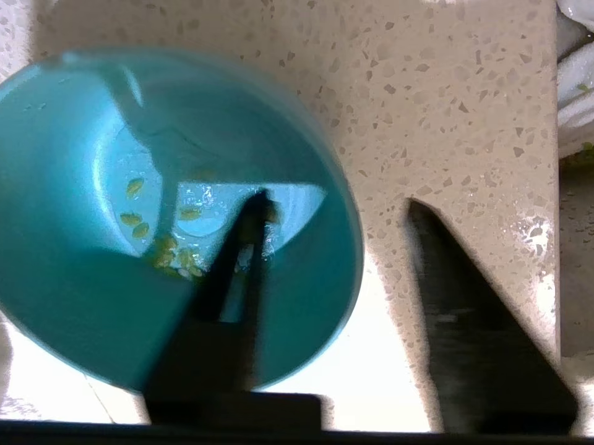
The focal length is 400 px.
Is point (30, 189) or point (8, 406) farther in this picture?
point (8, 406)

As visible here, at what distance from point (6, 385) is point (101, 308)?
141mm

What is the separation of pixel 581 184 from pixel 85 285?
360 mm

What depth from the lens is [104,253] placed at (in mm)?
151

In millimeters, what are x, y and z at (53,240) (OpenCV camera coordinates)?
(-84, 6, 138)

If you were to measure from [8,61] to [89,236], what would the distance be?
6.5 centimetres

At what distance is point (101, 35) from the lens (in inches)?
5.14

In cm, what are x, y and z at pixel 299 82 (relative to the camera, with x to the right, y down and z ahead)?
(0.1, -4.6, 13.0)

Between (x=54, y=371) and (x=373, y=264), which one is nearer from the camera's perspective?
(x=373, y=264)

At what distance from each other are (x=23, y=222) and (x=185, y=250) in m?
0.054

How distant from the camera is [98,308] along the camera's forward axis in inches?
5.65

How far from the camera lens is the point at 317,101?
0.435ft

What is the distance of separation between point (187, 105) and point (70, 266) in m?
0.072

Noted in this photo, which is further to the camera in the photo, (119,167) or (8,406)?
(8,406)

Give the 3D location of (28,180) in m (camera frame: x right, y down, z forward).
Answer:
(-0.085, -0.013, 0.127)

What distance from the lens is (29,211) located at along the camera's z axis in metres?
0.131

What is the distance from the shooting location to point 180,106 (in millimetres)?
126

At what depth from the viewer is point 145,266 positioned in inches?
6.29

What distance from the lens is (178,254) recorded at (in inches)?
6.21

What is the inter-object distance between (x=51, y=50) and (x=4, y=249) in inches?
2.67

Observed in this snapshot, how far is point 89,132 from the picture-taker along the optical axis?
13.1cm
